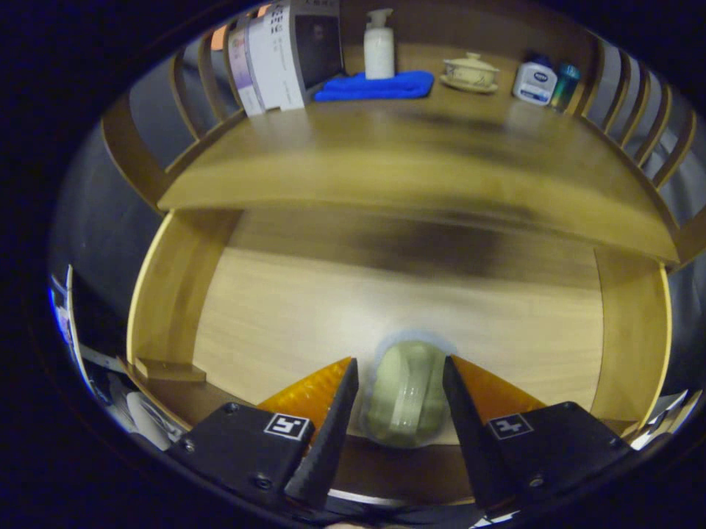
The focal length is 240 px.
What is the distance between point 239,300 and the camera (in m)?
0.240

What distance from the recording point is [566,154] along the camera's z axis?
0.425 feet

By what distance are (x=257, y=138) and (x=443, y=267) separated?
24.8cm

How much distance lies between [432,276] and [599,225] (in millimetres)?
159

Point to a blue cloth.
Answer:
(376, 87)

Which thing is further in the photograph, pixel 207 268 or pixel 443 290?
pixel 207 268

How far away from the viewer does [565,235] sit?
3.83 inches

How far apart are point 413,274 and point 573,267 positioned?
0.193m

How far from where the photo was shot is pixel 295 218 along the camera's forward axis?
28.3cm

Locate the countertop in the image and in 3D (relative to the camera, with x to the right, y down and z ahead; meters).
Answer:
(398, 173), at (0.026, -0.064, 0.132)

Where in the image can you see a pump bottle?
[378, 46]

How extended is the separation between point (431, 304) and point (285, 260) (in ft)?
0.524

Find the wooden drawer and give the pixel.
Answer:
[169,309]

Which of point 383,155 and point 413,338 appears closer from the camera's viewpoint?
point 383,155

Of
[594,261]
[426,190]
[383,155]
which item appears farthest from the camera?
[594,261]

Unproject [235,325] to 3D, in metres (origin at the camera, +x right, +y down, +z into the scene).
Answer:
(-0.131, 0.073, 0.226)

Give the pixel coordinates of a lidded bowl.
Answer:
[469, 71]

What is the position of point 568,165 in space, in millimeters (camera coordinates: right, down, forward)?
(179, -104, 121)

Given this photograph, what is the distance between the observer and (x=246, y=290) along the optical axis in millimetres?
244

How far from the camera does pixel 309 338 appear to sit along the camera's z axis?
0.675ft

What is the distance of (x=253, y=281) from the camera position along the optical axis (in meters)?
0.248

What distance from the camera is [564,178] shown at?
11.4 centimetres
